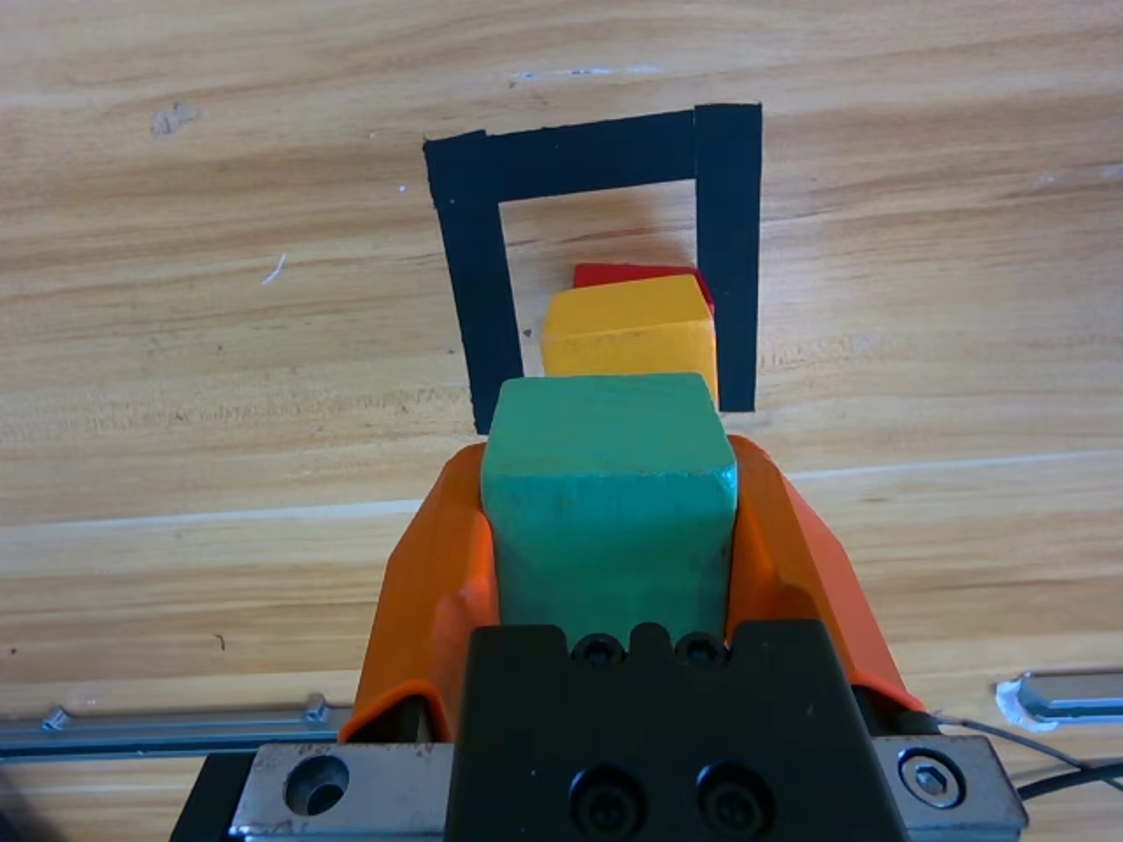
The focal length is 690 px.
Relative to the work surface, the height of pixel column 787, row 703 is one hundred seventy-six millimetres.
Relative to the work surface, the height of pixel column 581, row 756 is one hundred eighty-two millimetres.
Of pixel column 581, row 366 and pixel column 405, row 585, pixel column 405, row 585 is higher.
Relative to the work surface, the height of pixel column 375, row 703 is one hundred sixty-eight millimetres.
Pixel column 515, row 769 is one hundred eighty-four millimetres above the work surface.
